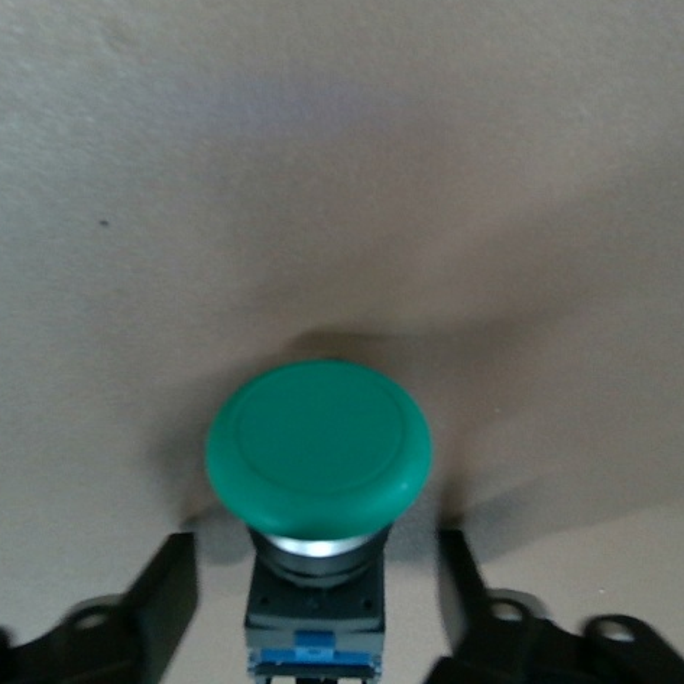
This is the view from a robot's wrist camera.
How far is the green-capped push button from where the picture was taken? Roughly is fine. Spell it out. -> Nine centimetres
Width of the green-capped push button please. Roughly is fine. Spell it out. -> Four centimetres
